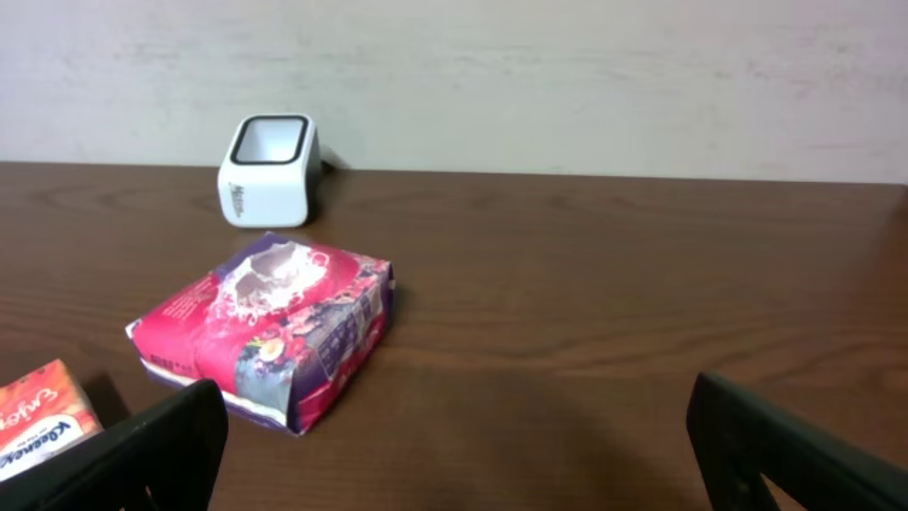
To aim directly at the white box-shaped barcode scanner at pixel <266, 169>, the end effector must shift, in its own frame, down.
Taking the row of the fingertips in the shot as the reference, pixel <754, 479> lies below it.
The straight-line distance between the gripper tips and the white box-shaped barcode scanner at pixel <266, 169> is 42 cm.
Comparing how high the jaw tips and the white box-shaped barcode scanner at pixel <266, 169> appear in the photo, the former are lower.
